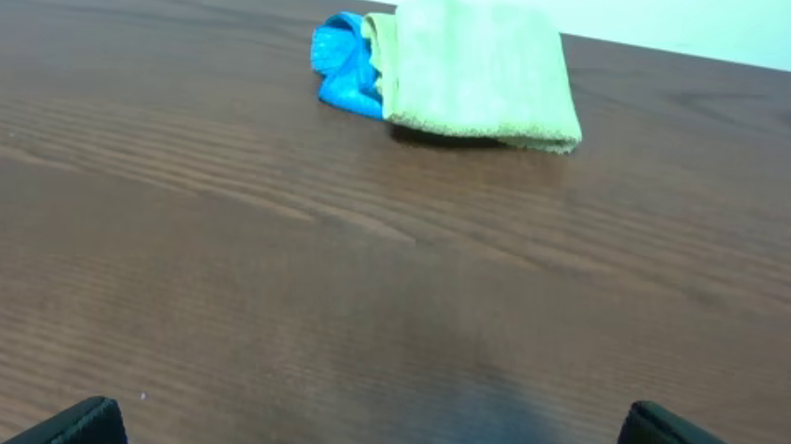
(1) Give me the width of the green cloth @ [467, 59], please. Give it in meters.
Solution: about 0.143 meters
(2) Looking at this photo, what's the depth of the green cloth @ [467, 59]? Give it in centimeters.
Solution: about 38.2 centimeters
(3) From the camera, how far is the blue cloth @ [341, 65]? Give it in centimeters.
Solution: about 42.3 centimeters
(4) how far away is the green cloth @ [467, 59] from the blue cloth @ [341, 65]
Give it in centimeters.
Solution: about 10.1 centimeters
